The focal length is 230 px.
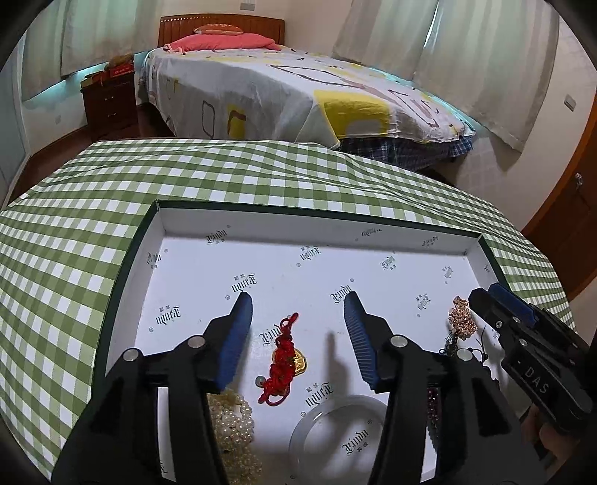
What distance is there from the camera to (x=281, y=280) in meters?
0.165

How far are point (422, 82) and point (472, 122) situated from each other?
1.462 ft

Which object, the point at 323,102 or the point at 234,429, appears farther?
the point at 323,102

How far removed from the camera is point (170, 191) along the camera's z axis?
20.2 cm

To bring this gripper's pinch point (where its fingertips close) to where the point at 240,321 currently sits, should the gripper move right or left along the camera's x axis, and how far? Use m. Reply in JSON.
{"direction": "left", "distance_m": 0.025}

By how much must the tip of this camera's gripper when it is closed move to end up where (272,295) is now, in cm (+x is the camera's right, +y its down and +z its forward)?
(-1.8, 0.3, 2.5)

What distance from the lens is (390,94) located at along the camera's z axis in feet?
2.143

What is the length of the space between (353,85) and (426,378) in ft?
2.070

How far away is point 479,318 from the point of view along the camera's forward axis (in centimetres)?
16.9

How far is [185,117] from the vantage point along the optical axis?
719 mm

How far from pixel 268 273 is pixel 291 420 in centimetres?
10.3

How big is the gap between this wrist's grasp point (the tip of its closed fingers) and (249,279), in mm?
46

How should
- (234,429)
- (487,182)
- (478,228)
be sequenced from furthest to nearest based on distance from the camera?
(487,182)
(478,228)
(234,429)

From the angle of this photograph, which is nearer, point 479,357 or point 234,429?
point 234,429

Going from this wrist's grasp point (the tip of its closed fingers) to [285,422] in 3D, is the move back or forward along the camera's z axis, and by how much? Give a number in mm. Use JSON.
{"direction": "back", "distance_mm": 29}

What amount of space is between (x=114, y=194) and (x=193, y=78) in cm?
65.8

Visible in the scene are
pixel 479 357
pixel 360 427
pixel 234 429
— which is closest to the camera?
pixel 234 429

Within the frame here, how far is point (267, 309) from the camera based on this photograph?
149 mm

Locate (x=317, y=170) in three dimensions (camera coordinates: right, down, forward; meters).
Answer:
(0.025, -0.093, 0.292)

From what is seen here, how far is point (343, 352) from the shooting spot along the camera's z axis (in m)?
0.137

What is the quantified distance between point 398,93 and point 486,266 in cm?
89.9

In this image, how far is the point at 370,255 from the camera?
196mm

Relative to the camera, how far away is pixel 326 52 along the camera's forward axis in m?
1.590

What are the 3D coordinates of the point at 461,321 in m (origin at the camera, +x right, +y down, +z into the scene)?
(0.145, 0.072, 0.159)

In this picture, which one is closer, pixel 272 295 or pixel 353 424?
pixel 353 424

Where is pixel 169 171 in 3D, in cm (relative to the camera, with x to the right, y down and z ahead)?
(-14.3, -7.7, 21.8)

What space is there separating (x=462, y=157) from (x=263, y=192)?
162.3 centimetres
